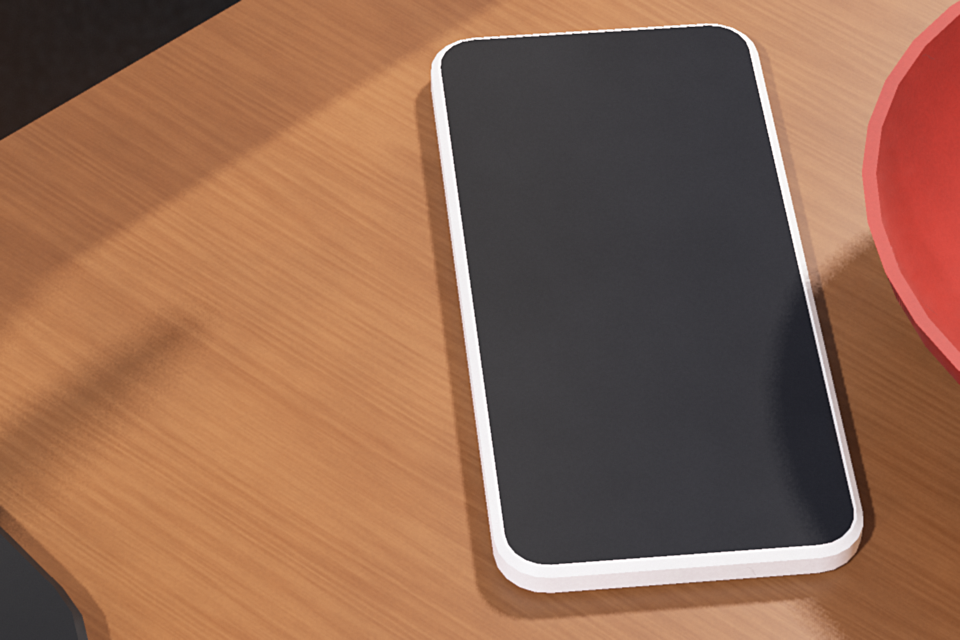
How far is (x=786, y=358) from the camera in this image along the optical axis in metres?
0.710

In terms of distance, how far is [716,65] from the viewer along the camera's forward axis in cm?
76.9

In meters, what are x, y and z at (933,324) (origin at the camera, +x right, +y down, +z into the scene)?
(0.092, 0.001, 0.671)

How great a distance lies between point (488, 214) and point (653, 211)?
0.037 m

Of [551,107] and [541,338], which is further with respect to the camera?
[551,107]

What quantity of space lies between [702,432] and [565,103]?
0.331 ft

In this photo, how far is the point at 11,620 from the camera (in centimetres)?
65.9

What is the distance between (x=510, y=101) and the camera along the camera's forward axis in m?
0.760

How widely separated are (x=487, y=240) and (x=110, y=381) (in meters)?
0.088

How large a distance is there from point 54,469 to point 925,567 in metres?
0.183

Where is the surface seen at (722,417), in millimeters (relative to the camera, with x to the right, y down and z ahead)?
(51, 21, 698)

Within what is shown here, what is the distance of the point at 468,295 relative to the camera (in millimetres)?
721

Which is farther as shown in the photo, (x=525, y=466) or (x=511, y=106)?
(x=511, y=106)

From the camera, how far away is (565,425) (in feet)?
2.285

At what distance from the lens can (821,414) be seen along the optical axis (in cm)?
69.9

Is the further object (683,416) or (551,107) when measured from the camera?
(551,107)

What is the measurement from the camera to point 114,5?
2.168ft

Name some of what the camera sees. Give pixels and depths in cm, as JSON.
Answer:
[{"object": "phone", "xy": [638, 313], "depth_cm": 71.8}]
